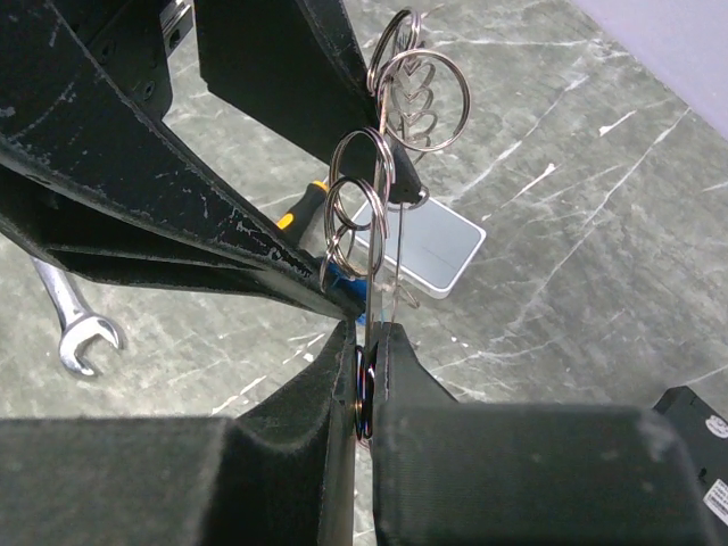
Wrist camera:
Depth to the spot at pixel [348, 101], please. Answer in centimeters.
13.5 cm, roughly.

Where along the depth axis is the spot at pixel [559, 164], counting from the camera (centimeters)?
Close to 46.3 cm.

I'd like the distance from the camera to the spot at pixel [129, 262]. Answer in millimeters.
Close to 135 mm.

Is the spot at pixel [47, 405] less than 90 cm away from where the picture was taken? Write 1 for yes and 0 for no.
1

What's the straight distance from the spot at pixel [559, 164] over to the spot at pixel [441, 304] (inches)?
Roughly 7.2 in.

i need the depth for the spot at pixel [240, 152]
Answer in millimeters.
Close to 480 mm.

